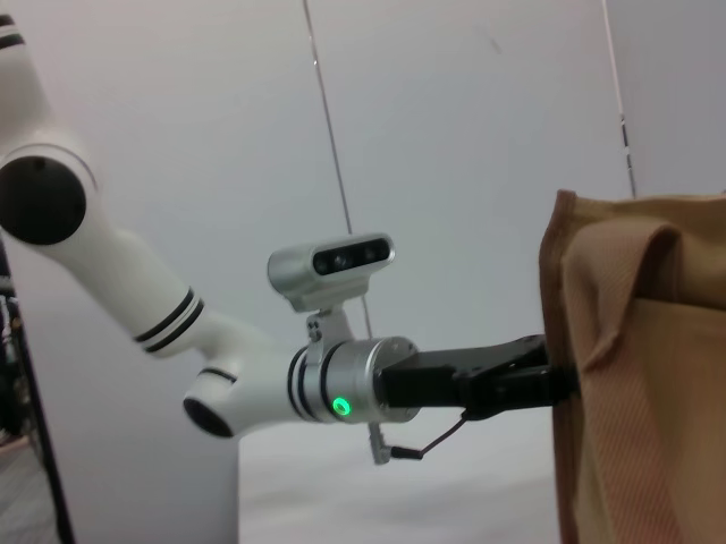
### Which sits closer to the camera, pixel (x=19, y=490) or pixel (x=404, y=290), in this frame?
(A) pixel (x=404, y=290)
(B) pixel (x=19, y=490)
(A) pixel (x=404, y=290)

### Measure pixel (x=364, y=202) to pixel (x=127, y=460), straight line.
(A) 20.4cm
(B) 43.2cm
(B) 43.2cm

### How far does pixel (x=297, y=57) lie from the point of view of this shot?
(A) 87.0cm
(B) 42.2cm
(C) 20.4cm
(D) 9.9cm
(A) 87.0cm

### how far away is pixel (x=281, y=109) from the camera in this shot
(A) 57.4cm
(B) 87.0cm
(B) 87.0cm

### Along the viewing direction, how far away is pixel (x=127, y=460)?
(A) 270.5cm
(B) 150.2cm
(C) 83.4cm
(C) 83.4cm

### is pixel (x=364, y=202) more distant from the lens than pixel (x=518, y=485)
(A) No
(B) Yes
(B) Yes

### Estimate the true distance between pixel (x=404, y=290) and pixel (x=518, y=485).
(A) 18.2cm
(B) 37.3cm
(B) 37.3cm

